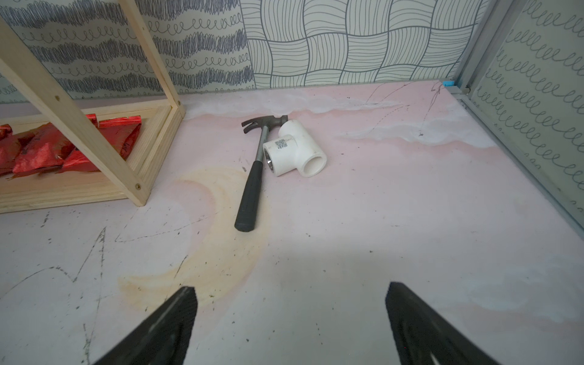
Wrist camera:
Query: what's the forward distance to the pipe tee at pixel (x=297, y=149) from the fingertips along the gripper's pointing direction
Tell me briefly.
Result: 14.5cm.
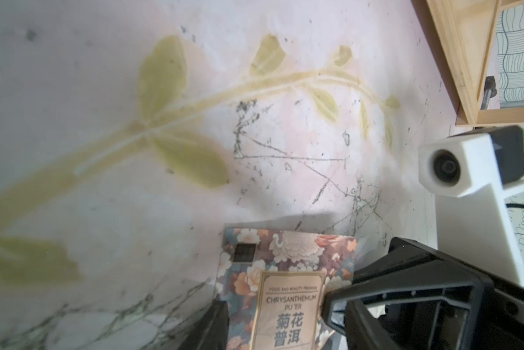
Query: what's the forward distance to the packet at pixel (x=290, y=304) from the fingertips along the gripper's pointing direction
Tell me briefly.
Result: 1.4cm.
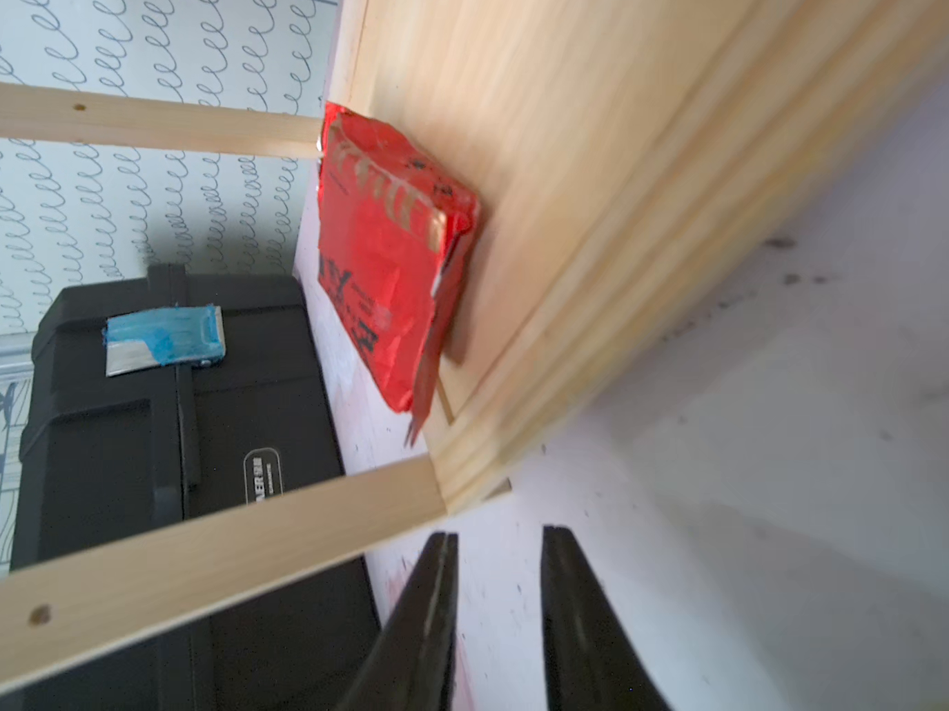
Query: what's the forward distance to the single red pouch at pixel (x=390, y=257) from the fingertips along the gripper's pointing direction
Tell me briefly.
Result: 4.0cm.
